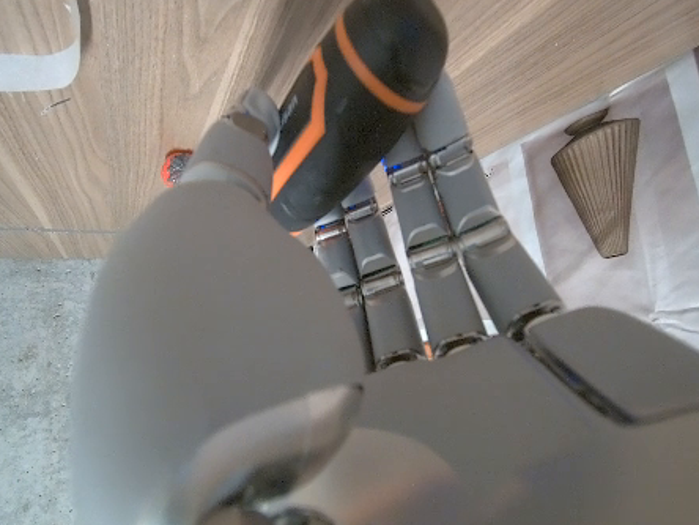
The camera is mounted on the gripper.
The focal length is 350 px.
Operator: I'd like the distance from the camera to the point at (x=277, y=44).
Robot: 24.5 cm
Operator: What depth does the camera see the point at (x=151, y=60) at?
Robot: 23.9 cm
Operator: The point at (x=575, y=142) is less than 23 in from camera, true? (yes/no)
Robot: yes
